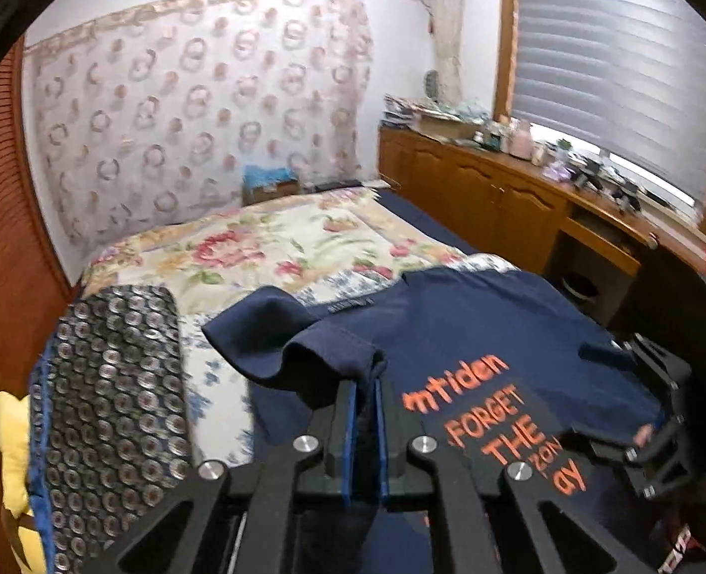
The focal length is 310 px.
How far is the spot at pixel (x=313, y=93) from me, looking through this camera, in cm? 173.2
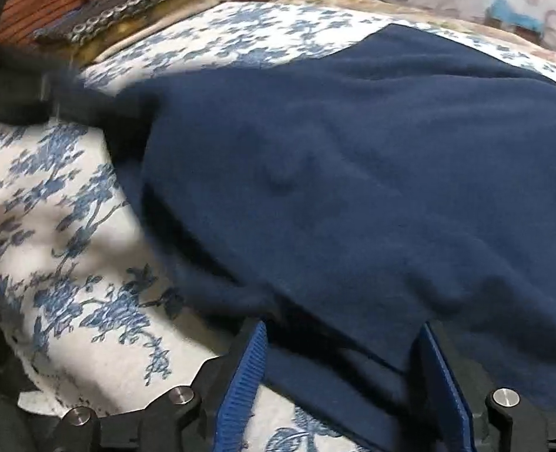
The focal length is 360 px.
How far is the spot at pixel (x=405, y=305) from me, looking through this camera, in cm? 11.1
